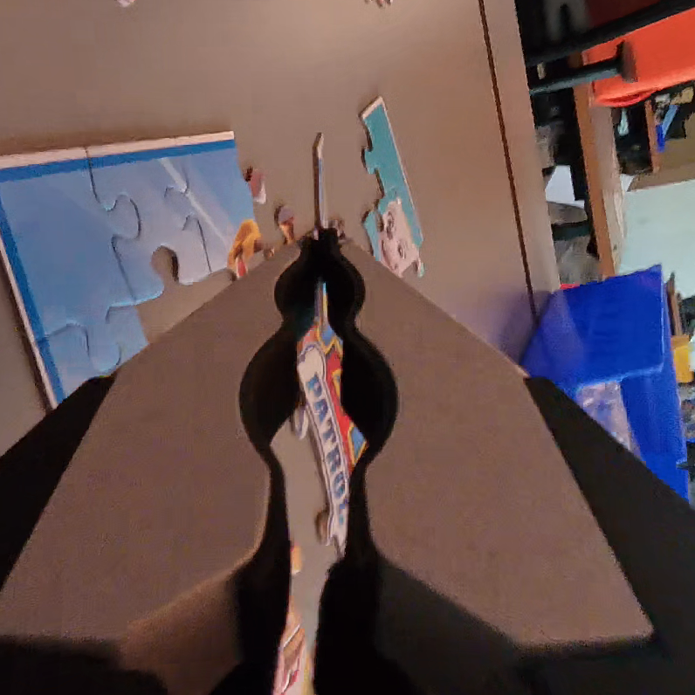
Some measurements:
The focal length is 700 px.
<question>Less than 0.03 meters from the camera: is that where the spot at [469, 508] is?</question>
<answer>No.</answer>
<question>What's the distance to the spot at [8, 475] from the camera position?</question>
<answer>0.079 meters.</answer>
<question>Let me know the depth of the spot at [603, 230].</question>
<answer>1.778 meters.</answer>
